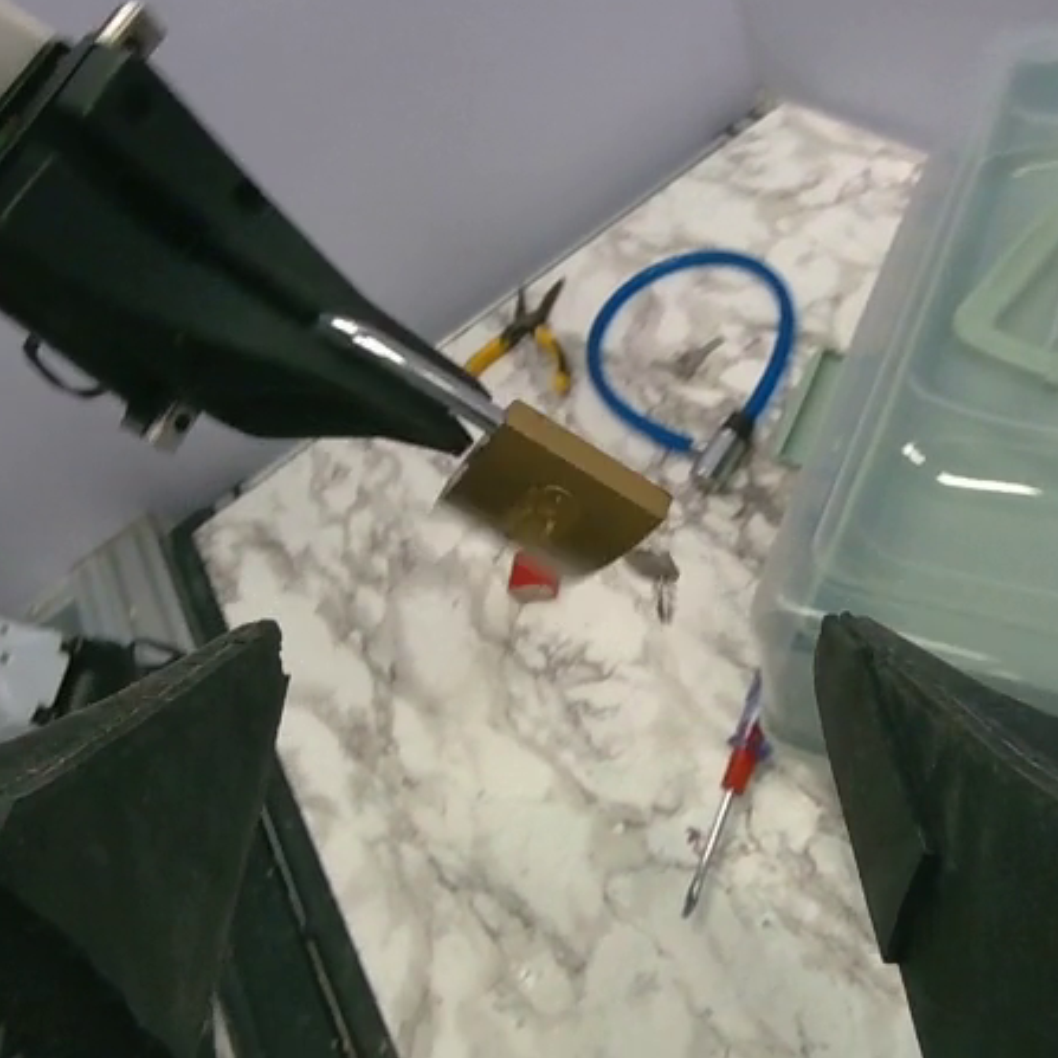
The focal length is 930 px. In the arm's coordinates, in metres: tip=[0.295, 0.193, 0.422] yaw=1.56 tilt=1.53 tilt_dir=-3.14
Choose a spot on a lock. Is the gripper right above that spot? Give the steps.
Lock: at (533, 484)
Spot straight below the gripper: (842, 1033)
Offset right in the picture ≈ -0.029 m
Offset up in the picture ≈ 0.087 m
Picture right, in the arm's axes = (cos(yaw), sin(yaw)) = (cos(1.56), sin(1.56)) = (0.011, 1.000)
Picture up, in the arm's axes = (-sin(yaw), cos(yaw)) = (-1.000, 0.011)
Move = offset right × picture right + offset up × picture up = -0.029 × (0.011, 1.000) + 0.087 × (-1.000, 0.011) = (-0.087, -0.028) m
Target = tip + move = (0.295, 0.193) + (-0.087, -0.028) = (0.208, 0.165) m
Length of the move = √((-0.087)² + (-0.028)²) = 0.091 m
Lined up (within 0.02 m)? 0.091 ≥ 0.02, so no
